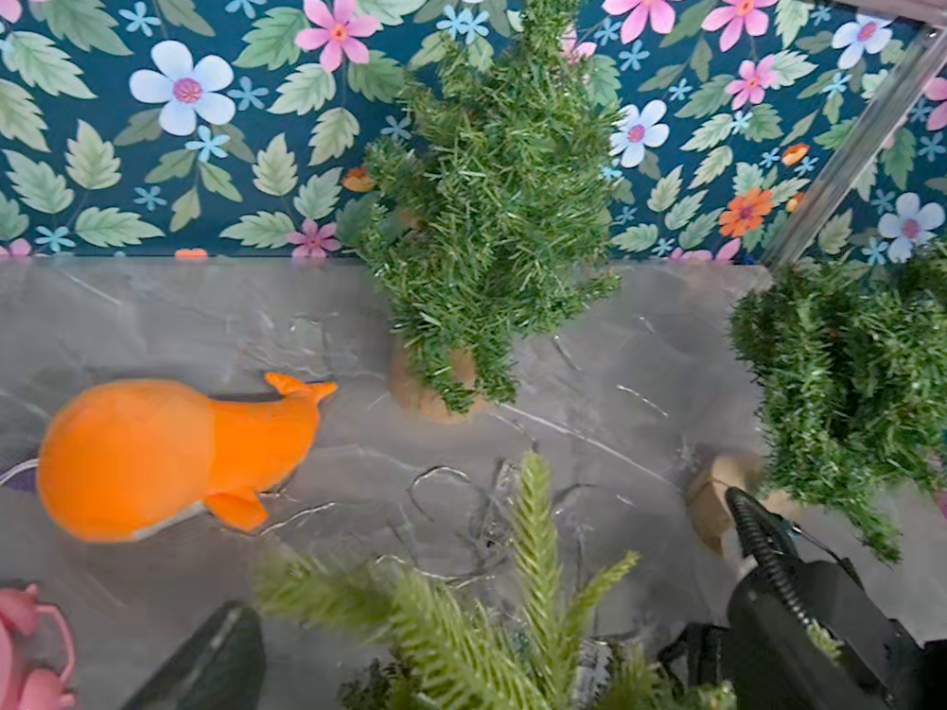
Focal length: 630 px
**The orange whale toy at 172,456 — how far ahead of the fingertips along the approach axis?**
28.5 cm along the approach axis.

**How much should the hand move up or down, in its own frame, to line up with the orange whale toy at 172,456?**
You'd move 22.5 cm down.

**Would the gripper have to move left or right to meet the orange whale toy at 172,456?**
That's left.

